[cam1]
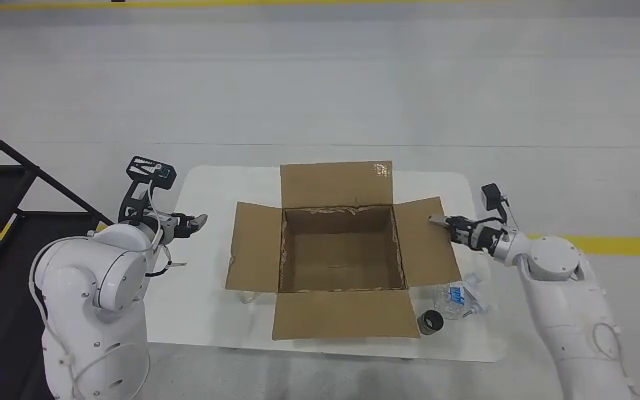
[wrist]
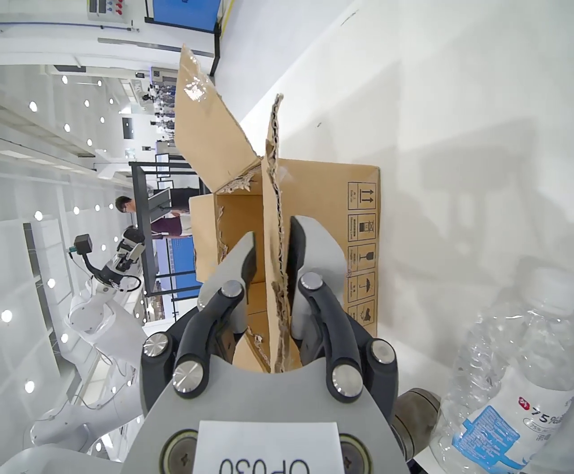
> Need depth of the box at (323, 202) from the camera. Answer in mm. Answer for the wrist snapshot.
228 millimetres
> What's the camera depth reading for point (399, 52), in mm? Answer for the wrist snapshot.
219 millimetres
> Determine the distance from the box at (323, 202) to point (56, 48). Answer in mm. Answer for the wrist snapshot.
4715 millimetres
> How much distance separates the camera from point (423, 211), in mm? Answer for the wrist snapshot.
221 millimetres
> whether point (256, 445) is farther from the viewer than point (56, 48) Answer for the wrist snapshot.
no
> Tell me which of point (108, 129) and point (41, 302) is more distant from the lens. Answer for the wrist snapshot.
point (108, 129)
